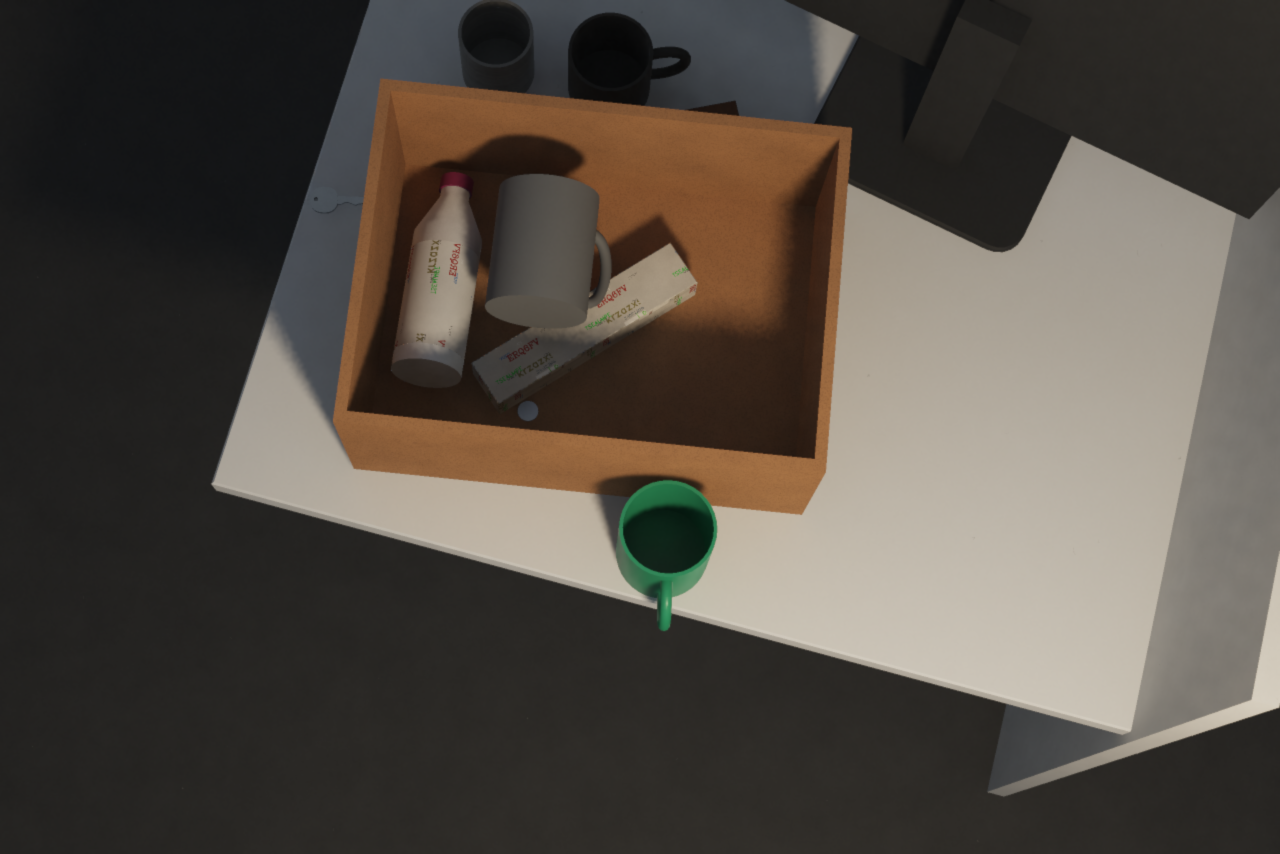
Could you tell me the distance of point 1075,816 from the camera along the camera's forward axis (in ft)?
7.698

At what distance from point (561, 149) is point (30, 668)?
3.252ft

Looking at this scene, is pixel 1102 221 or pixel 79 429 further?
pixel 79 429

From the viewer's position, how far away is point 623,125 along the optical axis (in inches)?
68.03

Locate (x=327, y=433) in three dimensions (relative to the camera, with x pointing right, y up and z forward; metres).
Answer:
(-0.278, -0.006, 1.804)

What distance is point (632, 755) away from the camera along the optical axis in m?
2.345

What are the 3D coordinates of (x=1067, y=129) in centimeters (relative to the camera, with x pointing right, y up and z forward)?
(37.2, 25.9, 176.2)

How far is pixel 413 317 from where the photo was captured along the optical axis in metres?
1.757

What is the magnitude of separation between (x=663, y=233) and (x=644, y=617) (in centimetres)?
66.3

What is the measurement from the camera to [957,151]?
1839mm

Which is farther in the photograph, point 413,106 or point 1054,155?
point 1054,155

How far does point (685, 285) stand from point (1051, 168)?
0.367 metres

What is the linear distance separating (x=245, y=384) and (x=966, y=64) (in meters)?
0.690

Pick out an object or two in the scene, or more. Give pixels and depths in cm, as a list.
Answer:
- bottle (439, 290): 176.3 cm
- monitor (1065, 74): 167.7 cm

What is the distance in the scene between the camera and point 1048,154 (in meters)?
1.884

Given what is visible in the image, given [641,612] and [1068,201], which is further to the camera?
[641,612]

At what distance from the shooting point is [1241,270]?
1809mm

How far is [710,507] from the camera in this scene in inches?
66.49
